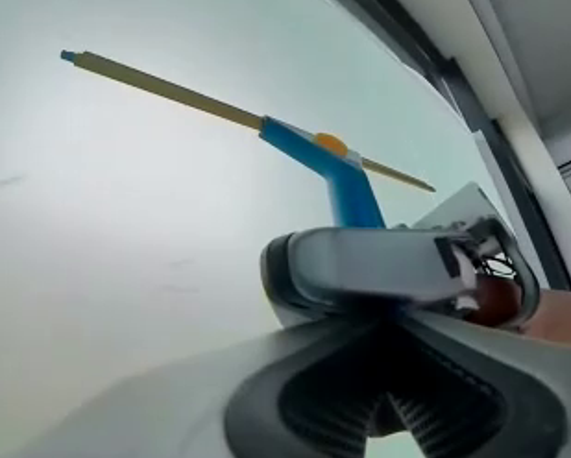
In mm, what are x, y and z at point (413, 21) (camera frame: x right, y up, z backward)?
(567, 1018, -1016)

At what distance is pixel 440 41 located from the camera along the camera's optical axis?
1104 mm

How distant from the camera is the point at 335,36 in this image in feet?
1.57

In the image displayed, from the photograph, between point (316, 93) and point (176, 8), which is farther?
point (316, 93)

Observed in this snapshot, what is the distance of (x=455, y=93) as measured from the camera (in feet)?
3.85

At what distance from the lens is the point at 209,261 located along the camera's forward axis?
8.31 inches

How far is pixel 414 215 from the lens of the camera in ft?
1.34

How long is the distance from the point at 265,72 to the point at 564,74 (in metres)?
2.92

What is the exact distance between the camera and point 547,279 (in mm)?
810

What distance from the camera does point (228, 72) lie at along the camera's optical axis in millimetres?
277

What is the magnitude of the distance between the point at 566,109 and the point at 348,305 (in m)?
3.65

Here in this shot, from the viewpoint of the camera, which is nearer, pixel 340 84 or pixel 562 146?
pixel 340 84

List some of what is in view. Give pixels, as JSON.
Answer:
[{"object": "squeegee", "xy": [324, 163]}, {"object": "glass", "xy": [8, 250]}]

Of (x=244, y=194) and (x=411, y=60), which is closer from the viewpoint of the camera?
(x=244, y=194)

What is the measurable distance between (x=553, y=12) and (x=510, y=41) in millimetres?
394

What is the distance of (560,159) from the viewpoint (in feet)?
6.81

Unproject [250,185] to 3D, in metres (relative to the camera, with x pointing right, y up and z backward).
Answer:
(-0.032, 0.038, -0.253)

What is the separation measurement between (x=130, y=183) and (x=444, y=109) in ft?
3.31
